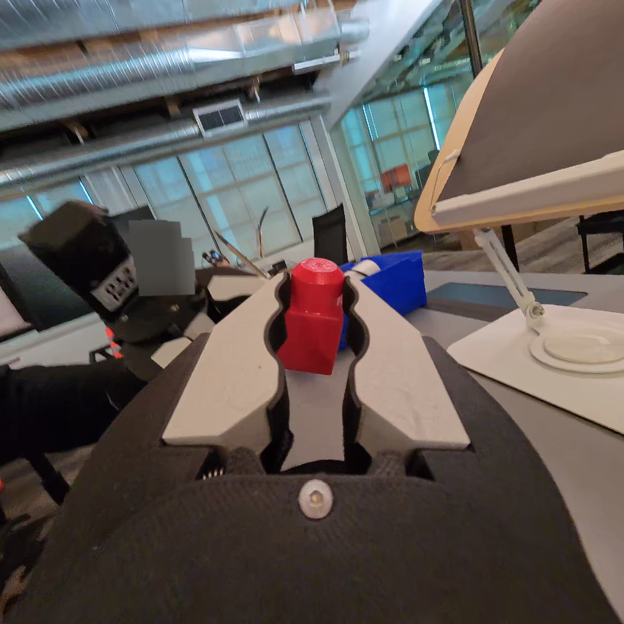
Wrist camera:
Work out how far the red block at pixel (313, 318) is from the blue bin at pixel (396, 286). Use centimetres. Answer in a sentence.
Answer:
A string stretched from the red block at pixel (313, 318) to the blue bin at pixel (396, 286) would measure 39.7 centimetres.
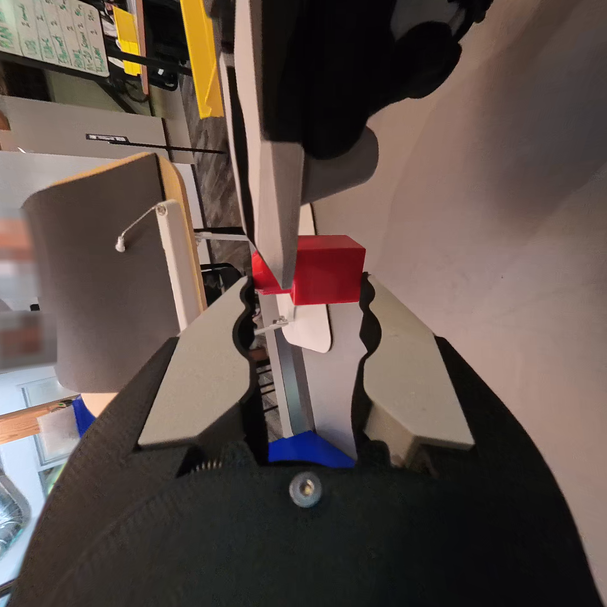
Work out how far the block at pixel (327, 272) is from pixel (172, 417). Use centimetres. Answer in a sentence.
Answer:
A string stretched from the block at pixel (327, 272) to pixel (172, 417) would measure 9.8 centimetres.
